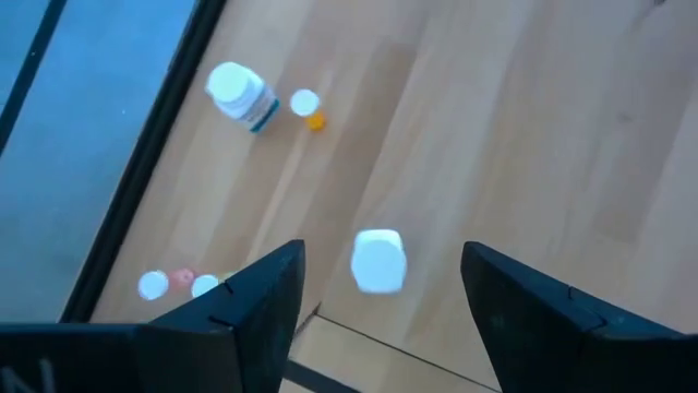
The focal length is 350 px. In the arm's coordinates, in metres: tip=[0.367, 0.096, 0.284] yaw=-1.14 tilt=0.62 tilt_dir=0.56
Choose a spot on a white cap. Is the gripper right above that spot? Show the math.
White cap: at (378, 260)
Going straight down, the gripper lands at: (386, 282)
Error right in the image ≈ -0.005 m
Error up in the image ≈ 0.015 m
Image right, in the arm's axes = (cos(yaw), sin(yaw)) = (cos(-1.14), sin(-1.14)) = (0.418, -0.909)
Image up, in the arm's axes = (-sin(yaw), cos(yaw)) = (0.909, 0.418)
Move = error right × image right + error up × image up = -0.005 × (0.418, -0.909) + 0.015 × (0.909, 0.418) = (0.012, 0.011) m
Target = tip + move = (0.367, 0.096) + (0.012, 0.011) = (0.379, 0.107) m
Distance to move = √(0.012² + 0.011²) = 0.016 m
Lined up (within 0.02 m)? 0.016 < 0.02, so yes
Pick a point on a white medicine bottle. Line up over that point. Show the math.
White medicine bottle: at (243, 96)
Going straight down, the gripper lands at: (386, 282)
Error right in the image ≈ -0.131 m
Error up in the image ≈ 0.173 m
Image right, in the arm's axes = (cos(yaw), sin(yaw)) = (cos(-1.14), sin(-1.14)) = (0.418, -0.909)
Image up, in the arm's axes = (-sin(yaw), cos(yaw)) = (0.909, 0.418)
Move = error right × image right + error up × image up = -0.131 × (0.418, -0.909) + 0.173 × (0.909, 0.418) = (0.102, 0.191) m
Target = tip + move = (0.367, 0.096) + (0.102, 0.191) = (0.469, 0.287) m
Distance to move = √(0.102² + 0.191²) = 0.217 m
Lined up to begin with (within 0.02 m)? 0.217 ≥ 0.02, so no
